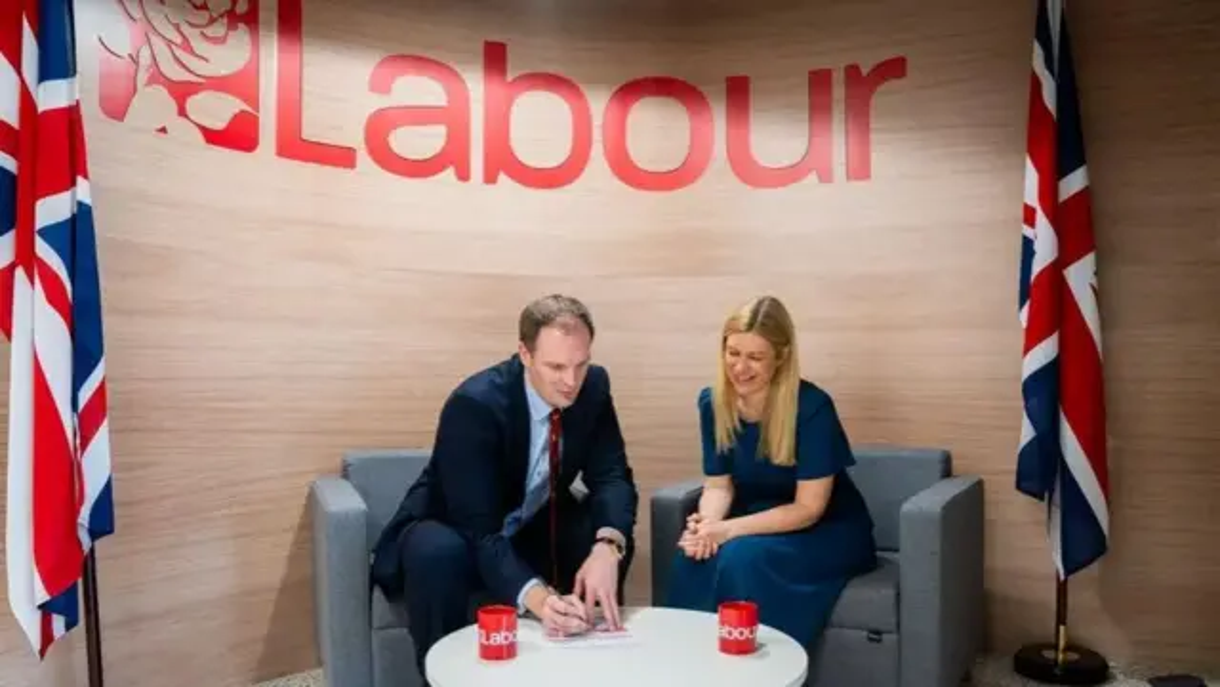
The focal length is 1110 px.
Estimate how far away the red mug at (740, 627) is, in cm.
214.6
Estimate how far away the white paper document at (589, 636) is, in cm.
223.3
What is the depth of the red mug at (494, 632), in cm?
210.9
